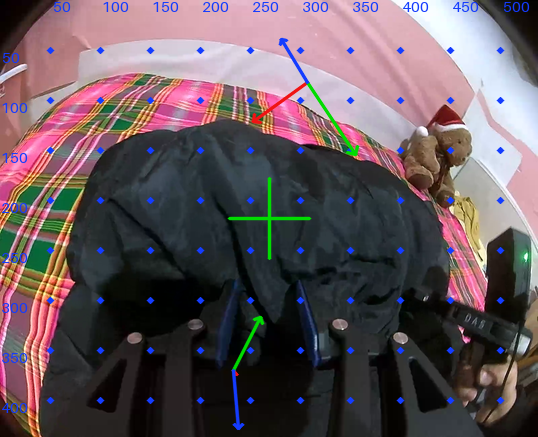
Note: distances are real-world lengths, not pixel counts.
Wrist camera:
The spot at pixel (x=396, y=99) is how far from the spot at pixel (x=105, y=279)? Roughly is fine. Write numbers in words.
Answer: Ninety-seven centimetres
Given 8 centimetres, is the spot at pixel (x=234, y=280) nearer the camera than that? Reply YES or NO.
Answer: NO
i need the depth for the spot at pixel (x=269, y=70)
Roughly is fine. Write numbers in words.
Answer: Fifty-two centimetres
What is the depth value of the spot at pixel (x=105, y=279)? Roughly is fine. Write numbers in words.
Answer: Ten centimetres
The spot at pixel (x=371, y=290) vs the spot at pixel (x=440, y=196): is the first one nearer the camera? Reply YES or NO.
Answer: YES
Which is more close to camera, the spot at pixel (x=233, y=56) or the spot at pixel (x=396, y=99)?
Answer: The spot at pixel (x=233, y=56)
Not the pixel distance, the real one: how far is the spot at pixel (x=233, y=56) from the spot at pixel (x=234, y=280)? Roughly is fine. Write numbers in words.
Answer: Sixty-eight centimetres
